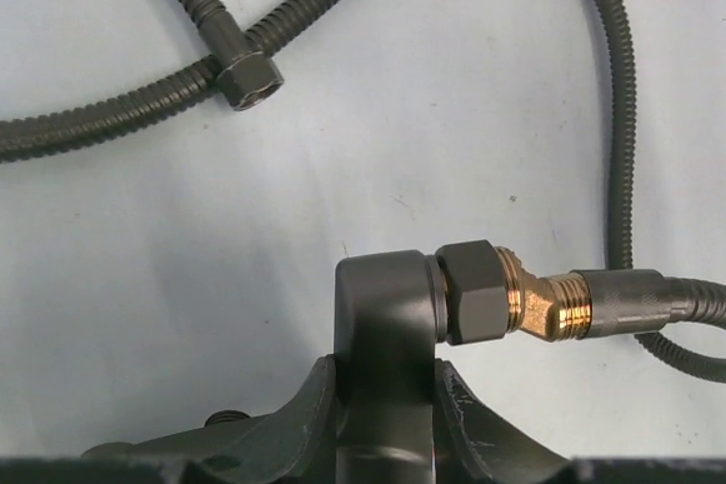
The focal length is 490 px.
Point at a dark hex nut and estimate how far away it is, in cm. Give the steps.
Pixel: (471, 265)
Edges: (467, 243), (480, 340)
Size in the image = √((480 − 467)² + (340 − 243)²) = 98 px
Actual size ≈ 2.8 cm
Distance from the camera = focal length × actual size ÷ size in the image = 490 × 2.8 ÷ 98 = 14.0 cm
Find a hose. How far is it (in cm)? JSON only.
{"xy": [115, 116], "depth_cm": 17.7}
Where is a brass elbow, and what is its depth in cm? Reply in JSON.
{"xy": [549, 307], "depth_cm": 14.2}
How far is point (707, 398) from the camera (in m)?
0.363
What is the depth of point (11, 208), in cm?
17.3
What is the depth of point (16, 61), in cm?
17.2
